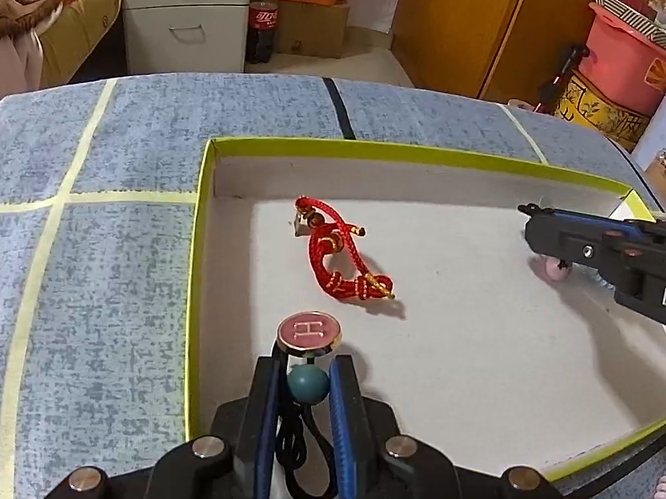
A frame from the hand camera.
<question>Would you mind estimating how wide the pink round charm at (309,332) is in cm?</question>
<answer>2.0</answer>
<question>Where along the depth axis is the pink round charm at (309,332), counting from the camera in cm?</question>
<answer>12.5</answer>
